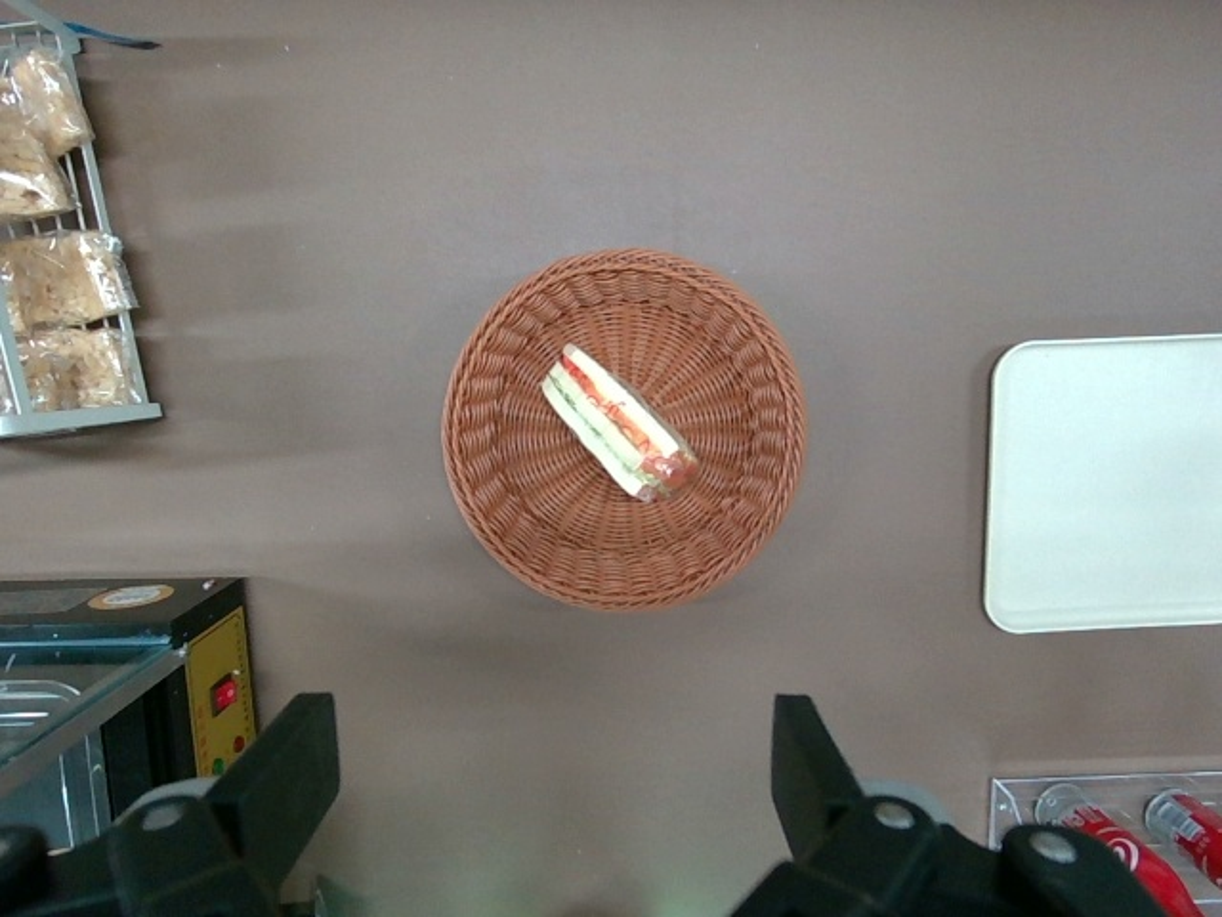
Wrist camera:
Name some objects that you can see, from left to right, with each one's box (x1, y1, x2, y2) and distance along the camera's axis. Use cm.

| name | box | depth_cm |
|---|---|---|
| bagged bread | [0, 231, 136, 332] | 54.3 |
| gray wire basket | [0, 0, 162, 437] | 48.5 |
| black yellow toaster oven | [0, 579, 256, 848] | 47.0 |
| bagged bread | [11, 48, 94, 159] | 52.7 |
| bagged bread | [19, 329, 139, 411] | 55.0 |
| brown wicker basket | [443, 250, 806, 611] | 60.0 |
| wrapped sandwich | [542, 344, 697, 502] | 54.6 |
| white rectangular tray | [983, 334, 1222, 632] | 64.0 |
| red soda bottle | [1035, 783, 1203, 917] | 68.5 |

